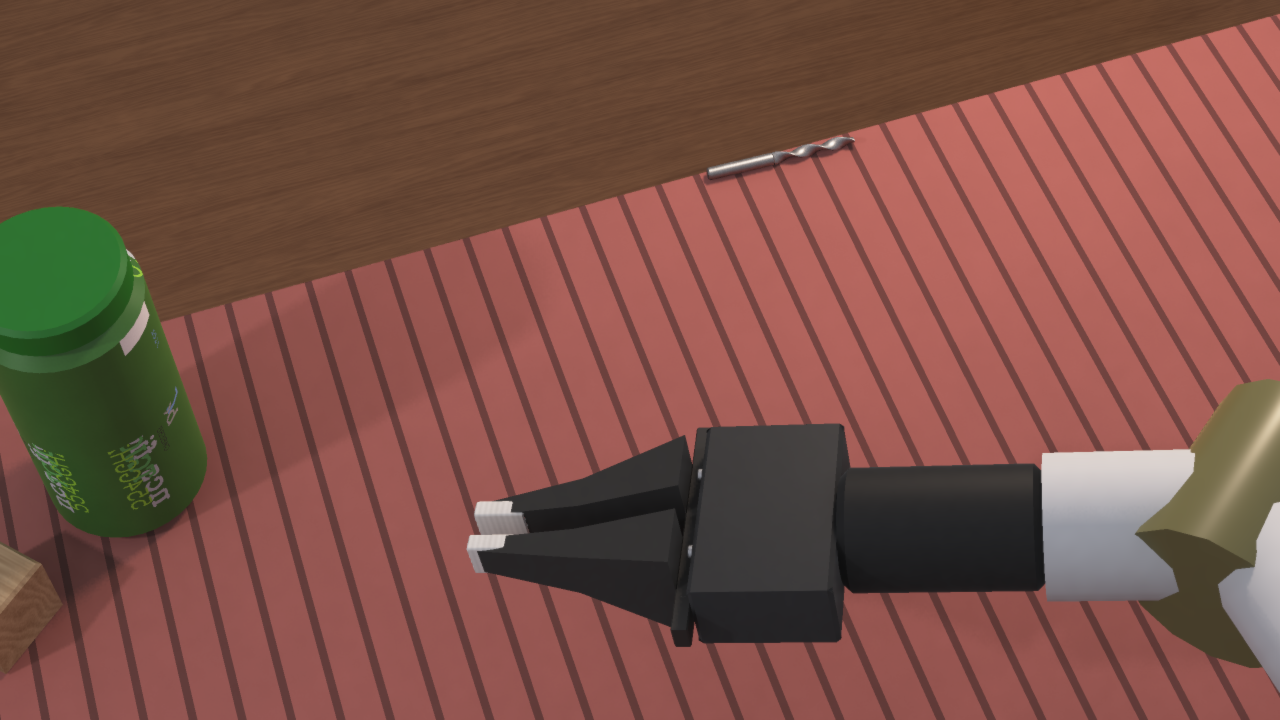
depth order the spot at pixel (496, 86) vs the jar located at (93, 376) - farther: The spot at pixel (496, 86)
depth order the spot at pixel (554, 533) vs the spot at pixel (83, 664) - farther: The spot at pixel (83, 664)
depth order the spot at pixel (161, 366) vs the spot at pixel (1217, 26) - farther: The spot at pixel (1217, 26)
depth order the spot at pixel (228, 78) vs the spot at pixel (614, 472) - farther: The spot at pixel (228, 78)
true distance the jar located at (93, 376) to the spot at pixel (228, 78): 134.1 centimetres
distance between the spot at pixel (1217, 26) and the spot at pixel (83, 664): 152.5 centimetres
